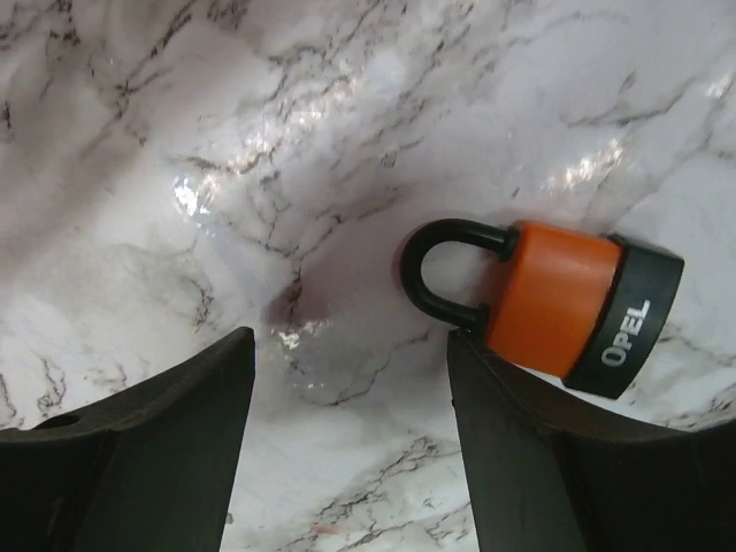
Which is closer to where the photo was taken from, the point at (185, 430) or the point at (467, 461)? The point at (185, 430).
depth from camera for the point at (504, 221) 13.6 cm.
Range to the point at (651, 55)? 11.5 cm.
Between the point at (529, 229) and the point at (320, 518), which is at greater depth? The point at (320, 518).
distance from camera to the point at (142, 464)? 7.3 cm.
